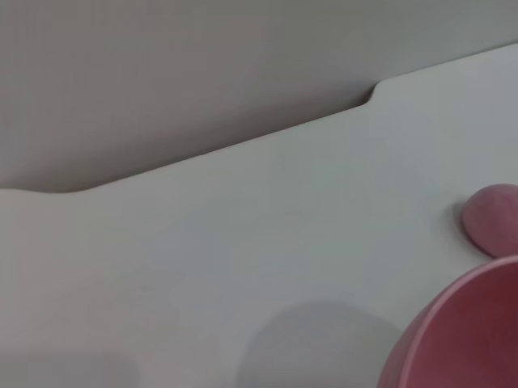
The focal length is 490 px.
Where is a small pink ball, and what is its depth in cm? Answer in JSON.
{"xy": [490, 213], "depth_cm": 39.3}
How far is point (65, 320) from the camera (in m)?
0.28
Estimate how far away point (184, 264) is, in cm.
32.3
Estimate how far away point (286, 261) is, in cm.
34.6
